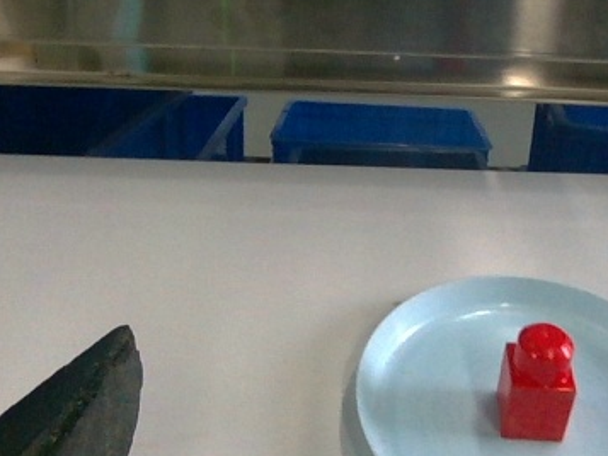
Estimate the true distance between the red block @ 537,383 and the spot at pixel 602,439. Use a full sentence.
From the red block @ 537,383 to the spot at pixel 602,439 it is 5.0 cm.
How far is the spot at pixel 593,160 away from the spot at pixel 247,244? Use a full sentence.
The spot at pixel 247,244 lies at a distance from the spot at pixel 593,160 of about 50.0 cm.
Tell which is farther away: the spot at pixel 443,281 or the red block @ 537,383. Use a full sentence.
Of the two, the spot at pixel 443,281 and the red block @ 537,383, the farther is the spot at pixel 443,281.
